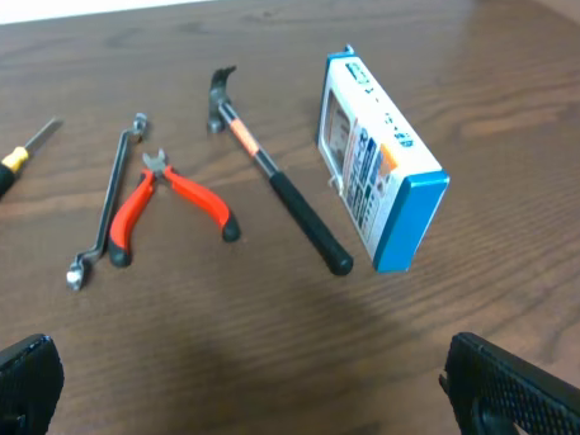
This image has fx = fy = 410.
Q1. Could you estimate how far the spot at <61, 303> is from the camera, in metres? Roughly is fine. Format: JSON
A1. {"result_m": 0.23}

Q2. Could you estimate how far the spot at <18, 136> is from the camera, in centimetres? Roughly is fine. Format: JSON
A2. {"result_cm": 32}

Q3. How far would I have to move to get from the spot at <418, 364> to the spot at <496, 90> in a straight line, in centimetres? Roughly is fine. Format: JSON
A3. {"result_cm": 31}

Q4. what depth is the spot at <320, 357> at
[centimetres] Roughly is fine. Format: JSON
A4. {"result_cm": 22}

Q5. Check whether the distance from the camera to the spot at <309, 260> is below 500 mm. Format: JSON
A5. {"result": true}

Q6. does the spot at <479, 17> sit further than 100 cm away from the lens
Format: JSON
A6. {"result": false}

